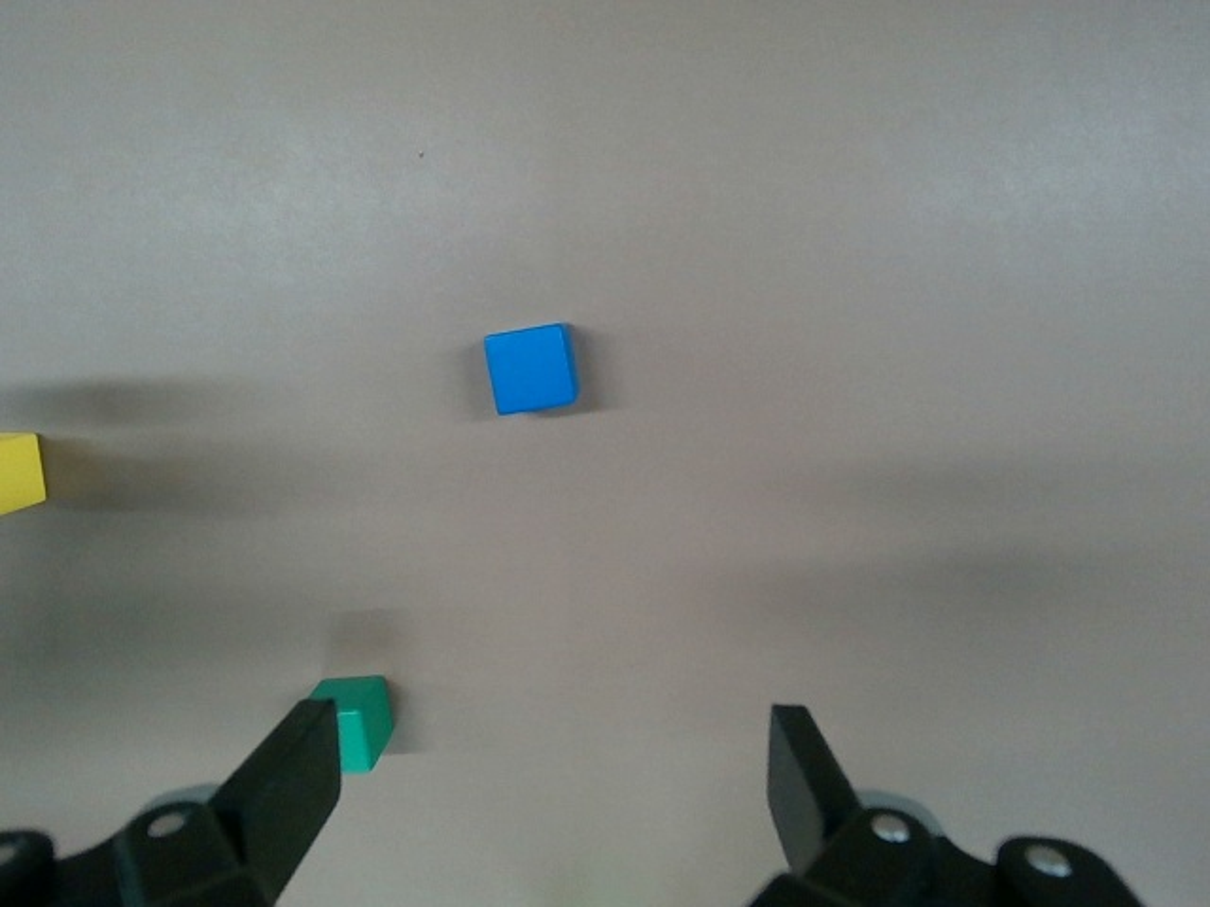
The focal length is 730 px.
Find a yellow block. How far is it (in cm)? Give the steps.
Pixel: (23, 486)
Opposite edges: (22, 433), (22, 507)
Size in the image = 507 - 433 = 74 px
True size ~ 5.1 cm
Distance = focal length * true size / size in the image = 730 * 5.1 / 74 = 50.3 cm
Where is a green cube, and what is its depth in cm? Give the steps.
Pixel: (363, 700)
Opposite edges: (346, 679), (362, 770)
Size in the image = sqrt((362 - 346)**2 + (770 - 679)**2) = 92 px
True size ~ 6.6 cm
Distance = focal length * true size / size in the image = 730 * 6.6 / 92 = 52.4 cm
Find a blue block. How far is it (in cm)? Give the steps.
Pixel: (532, 359)
Opposite edges: (491, 375), (573, 363)
Size in the image = sqrt((573 - 491)**2 + (375 - 363)**2) = 83 px
True size ~ 5.1 cm
Distance = focal length * true size / size in the image = 730 * 5.1 / 83 = 44.9 cm
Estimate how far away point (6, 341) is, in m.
0.51
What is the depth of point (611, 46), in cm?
45.4
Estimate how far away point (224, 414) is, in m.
0.51
